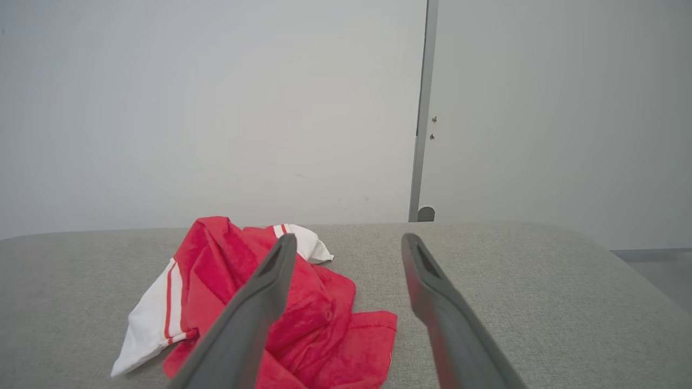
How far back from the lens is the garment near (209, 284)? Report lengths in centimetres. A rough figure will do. It's roughly 21 centimetres from the lens.
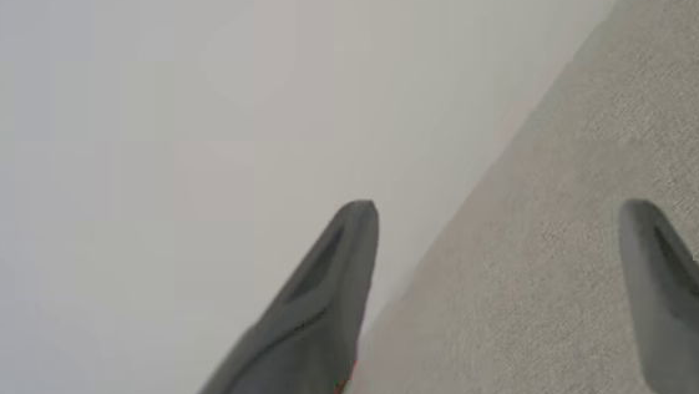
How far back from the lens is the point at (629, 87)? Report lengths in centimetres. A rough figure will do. It's roughly 28 centimetres from the lens.
